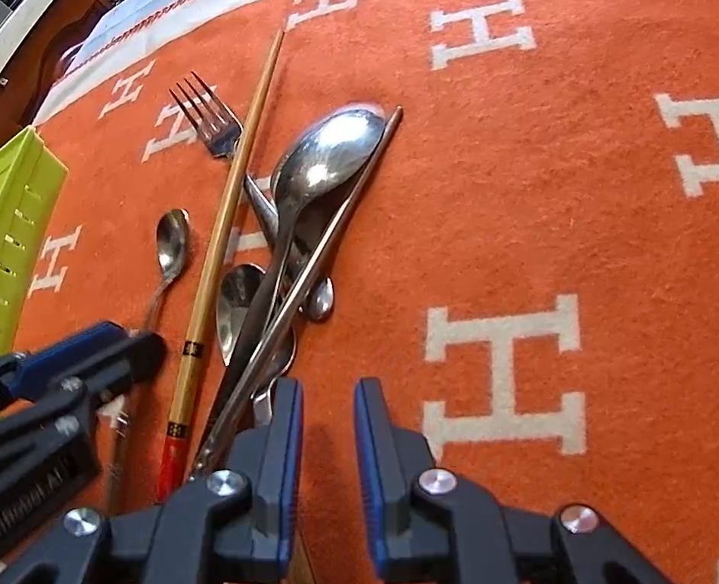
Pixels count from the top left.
How far from the camera would you say point [387, 583] is? Use inches.
2.8

If I'm looking through this camera, how far away is point [27, 20]? Use inches.
17.3

Point [27, 20] to point [436, 271], how far? Use inches.
26.4

At what distance from the camera does point [39, 501] appear? Use inches.
3.5

